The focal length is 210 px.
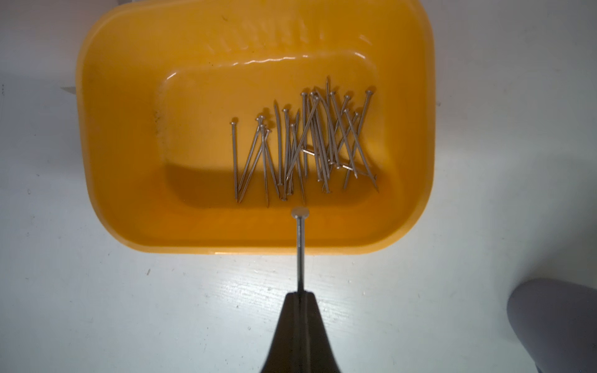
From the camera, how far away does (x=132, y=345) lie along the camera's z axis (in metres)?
0.242

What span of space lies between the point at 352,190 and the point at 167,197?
183mm

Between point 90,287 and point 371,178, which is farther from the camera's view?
point 90,287

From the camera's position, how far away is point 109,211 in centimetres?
16.0

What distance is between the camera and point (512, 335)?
19.2cm

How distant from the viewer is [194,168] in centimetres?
21.3

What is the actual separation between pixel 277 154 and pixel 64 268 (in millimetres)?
282

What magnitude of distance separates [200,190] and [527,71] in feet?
1.014

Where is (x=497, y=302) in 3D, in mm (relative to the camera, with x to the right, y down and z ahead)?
(182, 102, 191)

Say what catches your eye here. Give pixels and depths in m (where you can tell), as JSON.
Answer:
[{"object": "yellow storage box", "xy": [135, 135], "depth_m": 0.187}, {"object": "held nail", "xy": [300, 251]}]

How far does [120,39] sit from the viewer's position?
154mm

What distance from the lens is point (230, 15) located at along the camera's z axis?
0.148 meters

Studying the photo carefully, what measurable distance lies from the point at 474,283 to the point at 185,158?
0.980 feet

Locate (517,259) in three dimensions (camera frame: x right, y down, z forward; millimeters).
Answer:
(195, 63, 186)

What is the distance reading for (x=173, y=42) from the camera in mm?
170

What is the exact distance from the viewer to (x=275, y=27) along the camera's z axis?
0.159 meters

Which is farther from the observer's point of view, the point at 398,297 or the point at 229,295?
the point at 229,295
